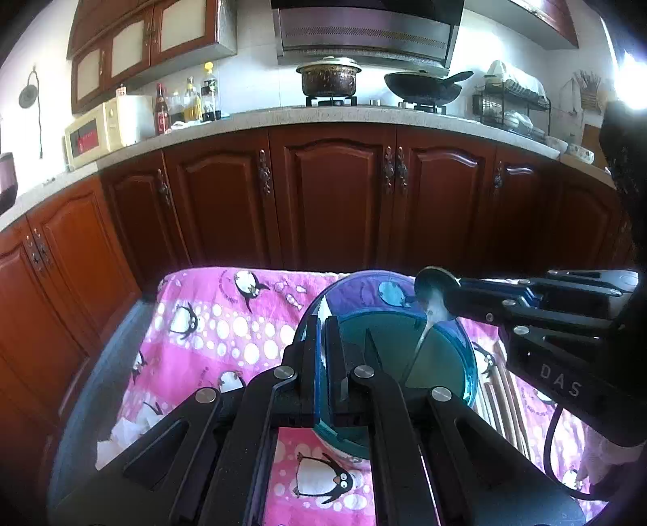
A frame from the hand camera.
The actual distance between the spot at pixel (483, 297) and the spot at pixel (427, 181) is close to 76.8 centimetres.
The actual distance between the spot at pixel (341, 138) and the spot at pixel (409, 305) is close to 66.2 centimetres.
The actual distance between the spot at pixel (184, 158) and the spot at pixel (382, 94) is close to 99.7 centimetres.
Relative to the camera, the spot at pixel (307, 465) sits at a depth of 17.2 centimetres.
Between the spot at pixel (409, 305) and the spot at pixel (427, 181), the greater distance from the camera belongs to the spot at pixel (427, 181).
